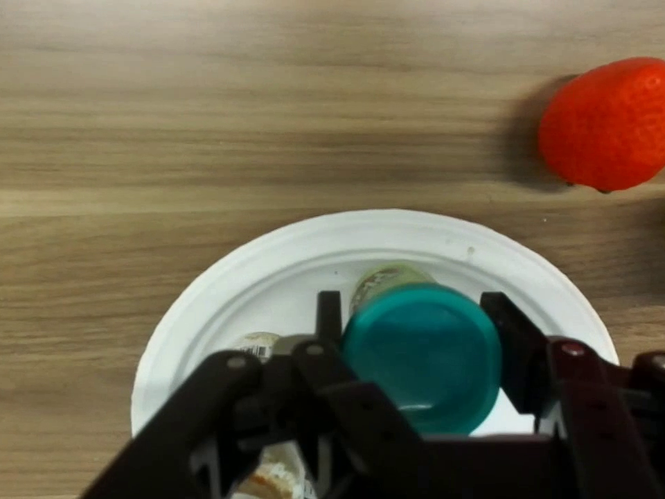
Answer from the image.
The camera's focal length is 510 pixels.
pixel (582, 452) camera depth: 3.3 in
pixel (555, 191) camera range: 8.4 in
pixel (595, 55) depth estimate: 7.7 in
pixel (475, 118) observed depth: 7.9 in
pixel (23, 473) depth: 10.2 in
pixel (244, 127) distance from lens: 7.9 in
sensor-to-pixel (459, 332) distance: 6.0 in
